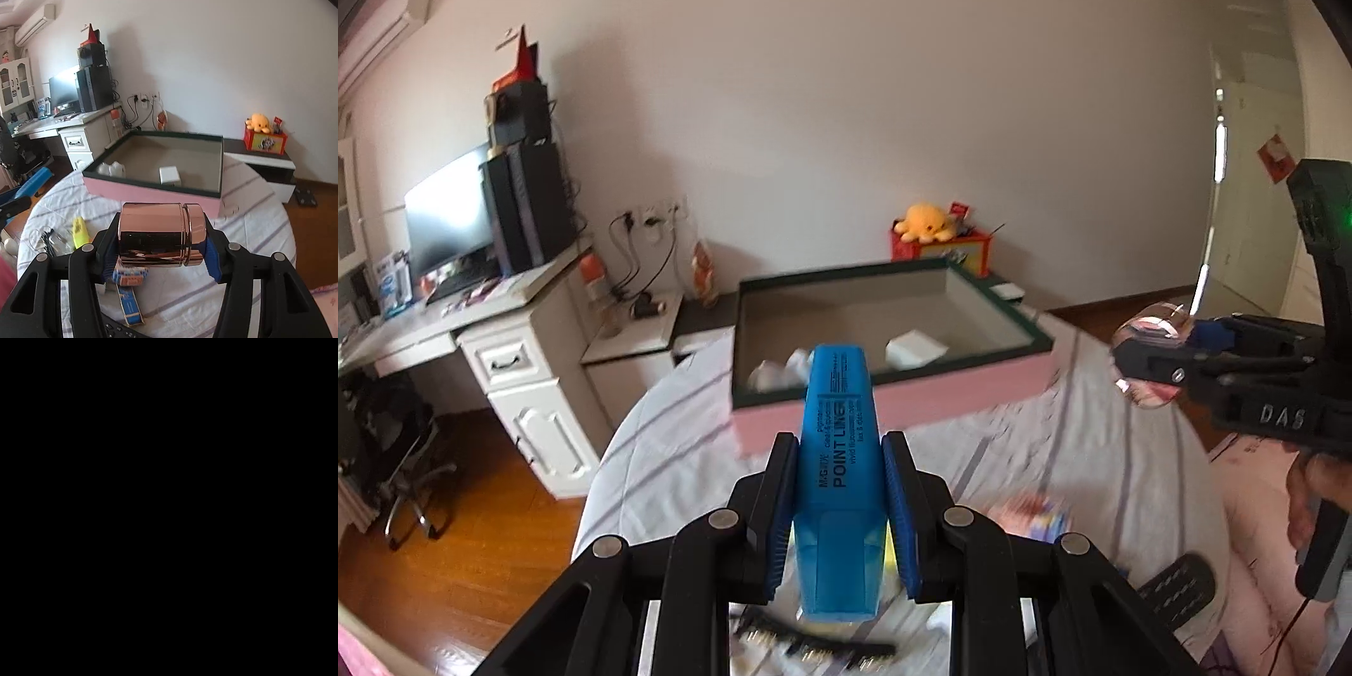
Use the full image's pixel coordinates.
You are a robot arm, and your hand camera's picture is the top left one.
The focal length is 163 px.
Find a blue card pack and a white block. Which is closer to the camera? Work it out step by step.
Blue card pack: pixel (131, 296), depth ≈ 15.7 cm
White block: pixel (169, 175), depth ≈ 33.1 cm
Comparison: 15.7 < 33.1
Closer: blue card pack
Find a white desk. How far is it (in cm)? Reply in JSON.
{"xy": [75, 127], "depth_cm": 102.1}
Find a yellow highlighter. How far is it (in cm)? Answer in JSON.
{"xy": [79, 231], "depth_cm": 22.6}
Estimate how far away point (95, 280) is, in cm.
6.0
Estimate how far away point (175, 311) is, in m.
0.14
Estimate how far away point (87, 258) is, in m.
0.07
